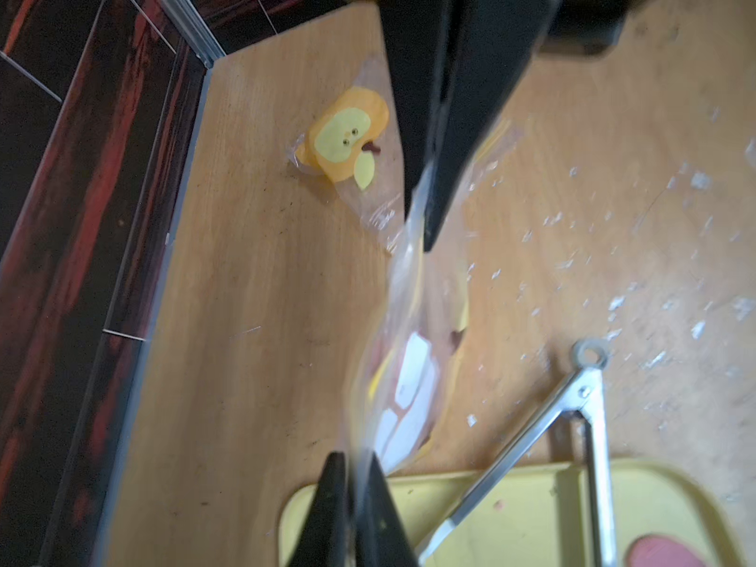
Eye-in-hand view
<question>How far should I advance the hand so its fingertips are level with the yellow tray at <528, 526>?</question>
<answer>2.6 inches</answer>
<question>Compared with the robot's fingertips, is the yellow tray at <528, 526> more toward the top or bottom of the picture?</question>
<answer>bottom</answer>
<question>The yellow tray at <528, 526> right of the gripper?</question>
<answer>yes</answer>
